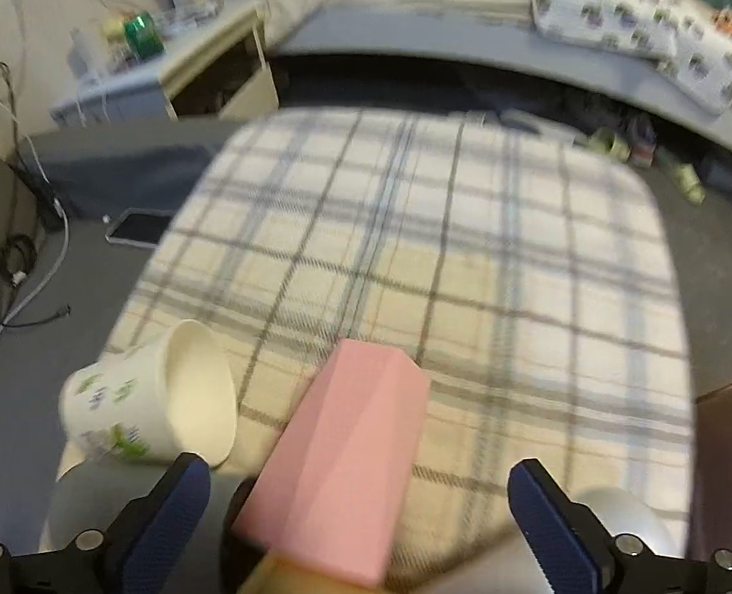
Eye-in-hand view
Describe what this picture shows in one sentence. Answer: Gripper jaws are at the bottom of a view of a plaid-covered surface with a pink faceted object and a white patterned cup lying on its side, with a phone and some cables off to the left.
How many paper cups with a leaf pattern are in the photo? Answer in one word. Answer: One
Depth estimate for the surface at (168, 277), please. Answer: The distance from the camera to the surface at (168, 277) is 25.9 centimeters.
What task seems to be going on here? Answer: A gripper seems to be handling or reaching for objects on a cloth-covered surface.
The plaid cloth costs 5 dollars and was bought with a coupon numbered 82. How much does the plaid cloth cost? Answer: The plaid cloth costs 5 dollars.
